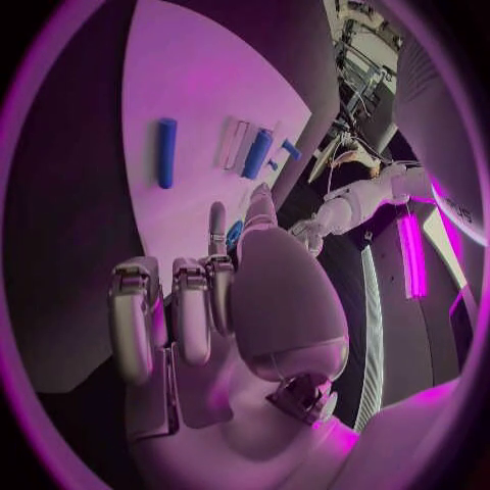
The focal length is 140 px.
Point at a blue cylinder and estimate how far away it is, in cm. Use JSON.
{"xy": [167, 128], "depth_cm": 7.8}
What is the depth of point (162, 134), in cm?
8.0
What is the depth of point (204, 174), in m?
0.16
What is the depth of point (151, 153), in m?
0.09
